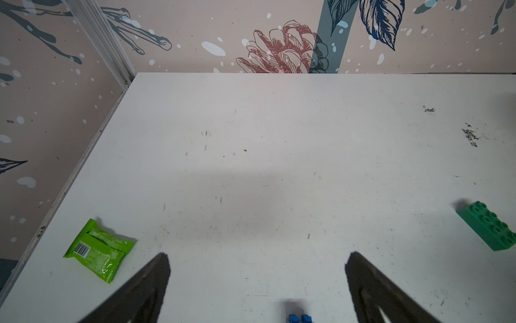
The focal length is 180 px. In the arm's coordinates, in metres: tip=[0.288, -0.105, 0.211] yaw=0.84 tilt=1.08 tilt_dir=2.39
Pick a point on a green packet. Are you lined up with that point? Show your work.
Green packet: at (99, 250)
Where the gripper would land, going straight down: (253, 282)
Offset right in the image ~ -0.225 m
Offset up in the image ~ 0.037 m
Image right, in the arm's axes = (cos(yaw), sin(yaw)) = (cos(0.84), sin(0.84)) = (0.667, 0.745)
Image up, in the arm's axes = (-sin(yaw), cos(yaw)) = (-0.745, 0.667)
Move = offset right * image right + offset up * image up = -0.225 * (0.667, 0.745) + 0.037 * (-0.745, 0.667) = (-0.178, -0.143) m
Goal = tip + move = (0.288, -0.105) + (-0.178, -0.143) = (0.110, -0.248) m
Length of the move = sqrt((-0.178)**2 + (-0.143)**2) = 0.228 m
Lined up (within 0.02 m)? 0.228 >= 0.02, so no
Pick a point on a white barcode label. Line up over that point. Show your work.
White barcode label: at (83, 248)
Where the gripper would land, going straight down: (253, 282)
Offset right in the image ~ -0.251 m
Offset up in the image ~ 0.041 m
Image right, in the arm's axes = (cos(yaw), sin(yaw)) = (cos(0.84), sin(0.84)) = (0.667, 0.745)
Image up, in the arm's axes = (-sin(yaw), cos(yaw)) = (-0.745, 0.667)
Move = offset right * image right + offset up * image up = -0.251 * (0.667, 0.745) + 0.041 * (-0.745, 0.667) = (-0.198, -0.160) m
Goal = tip + move = (0.288, -0.105) + (-0.198, -0.160) = (0.090, -0.265) m
Length of the move = sqrt((-0.198)**2 + (-0.160)**2) = 0.255 m
Lined up to begin with (within 0.02 m)? 0.255 >= 0.02, so no
